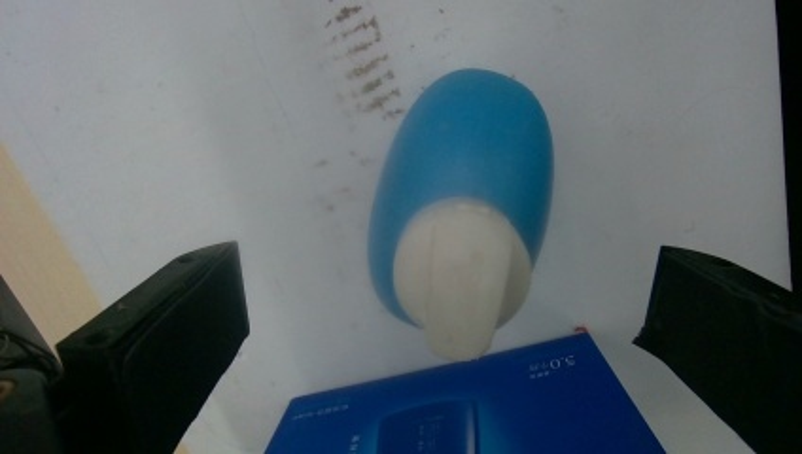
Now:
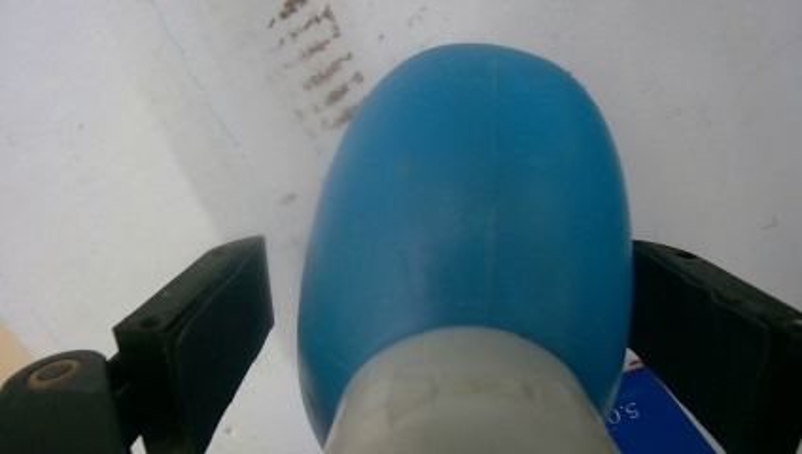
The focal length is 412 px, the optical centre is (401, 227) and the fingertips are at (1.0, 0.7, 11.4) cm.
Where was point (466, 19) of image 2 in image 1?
[479, 42]
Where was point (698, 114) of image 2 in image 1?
[645, 136]
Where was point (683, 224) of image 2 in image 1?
[624, 221]
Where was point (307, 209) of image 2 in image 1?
[336, 173]
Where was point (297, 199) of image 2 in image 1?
[328, 164]
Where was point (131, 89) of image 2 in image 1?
[206, 60]
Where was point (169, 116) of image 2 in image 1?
[234, 85]
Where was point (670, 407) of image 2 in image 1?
[598, 360]
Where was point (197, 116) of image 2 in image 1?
[257, 88]
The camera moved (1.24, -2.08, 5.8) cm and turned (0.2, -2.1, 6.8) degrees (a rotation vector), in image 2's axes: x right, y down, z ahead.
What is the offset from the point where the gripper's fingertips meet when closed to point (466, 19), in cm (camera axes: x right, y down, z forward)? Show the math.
Match in image 1: (479, 42)
Lens distortion: small, but the shift is too small to rely on once the turn is undone
Depth: about 19.4 cm
Right of the camera = (x - centre x) * depth / focal length = (466 - 401) * 19.4 / 412 = 3.1 cm
Down from the camera = (y - centre y) * depth / focal length = (19 - 227) * 19.4 / 412 = -9.8 cm
Offset = (right, down, depth) - fingertips = (3.1, -9.8, 19.4) - (1.0, 0.7, 11.4) = (2.1, -10.5, 8.0) cm
If I closed now, would that point be between the fingertips? no
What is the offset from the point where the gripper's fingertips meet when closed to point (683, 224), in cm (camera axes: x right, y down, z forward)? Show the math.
Match in image 1: (624, 221)
Lens distortion: small
Without the rotation = (624, 221) rotated by (-0.2, 2.1, -6.8) degrees = (642, 195)
Shift in x = 642 - 683 = -41 px
Pixels from centre = 642 - 401 = 241 px
Depth = (focal length * move right - pixels from centre * move ahead) / shift = (412 * 1.24 - 241 * 5.8) / (-41) = (510.88 - 1397.8) / (-41) = -886.92 / (-41) = 21.6 cm
Right of the camera: about 14.9 cm
Down from the camera: about -0.2 cm
Offset = (right, down, depth) - fingertips = (14.9, -0.2, 21.6) - (1.0, 0.7, 11.4) = (13.9, -0.9, 10.2) cm
If I closed now, would that point be between the fingertips? no
